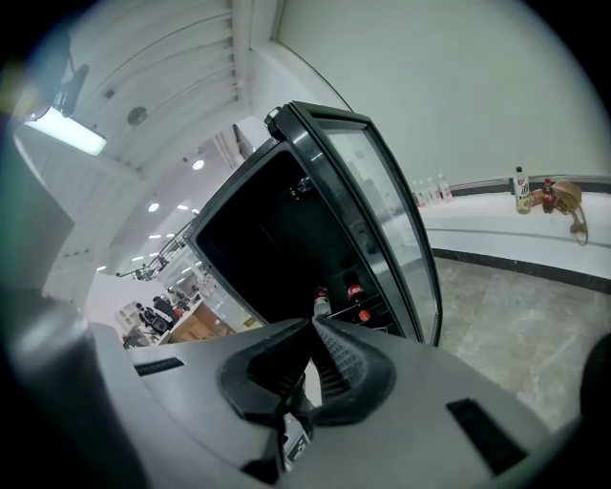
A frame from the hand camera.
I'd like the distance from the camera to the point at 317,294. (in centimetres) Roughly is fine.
About 58 cm.
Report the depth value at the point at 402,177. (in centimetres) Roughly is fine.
Looks like 44 cm.
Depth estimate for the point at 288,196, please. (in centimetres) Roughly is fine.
The point at 288,196 sits about 56 cm away.
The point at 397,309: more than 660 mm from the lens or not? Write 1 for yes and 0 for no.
0
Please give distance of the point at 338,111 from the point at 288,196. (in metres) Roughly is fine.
The distance is about 0.36 m.
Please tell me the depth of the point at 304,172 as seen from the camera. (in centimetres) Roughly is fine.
I'd estimate 29 cm.
